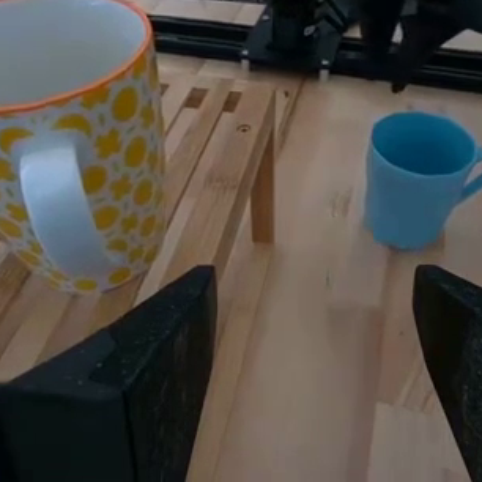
Q: Counting pixel columns from the left edge, does the blue mug located at column 424, row 153 sit in a higher-numbered column than the yellow-dotted mug located at column 25, row 71?
A) no B) yes
A: B
Q: For an observer way out past the blue mug located at column 424, row 153 and the yellow-dotted mug located at column 25, row 71, facing the camera, which would be the foreground object, the yellow-dotted mug located at column 25, row 71 or the blue mug located at column 424, row 153?
A) the yellow-dotted mug B) the blue mug
A: B
Q: Looking at this photo, which side of the blue mug located at column 424, row 153 holds the yellow-dotted mug located at column 25, row 71, right or left?
A) left B) right
A: A
